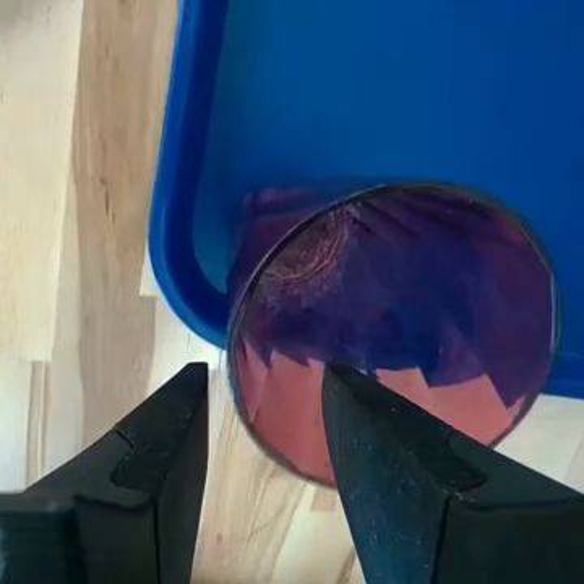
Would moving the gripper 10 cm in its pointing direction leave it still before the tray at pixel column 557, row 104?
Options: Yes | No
Yes
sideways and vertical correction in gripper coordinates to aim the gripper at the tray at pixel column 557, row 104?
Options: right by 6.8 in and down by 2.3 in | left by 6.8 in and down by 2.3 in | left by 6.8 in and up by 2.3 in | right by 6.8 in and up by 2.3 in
right by 6.8 in and up by 2.3 in
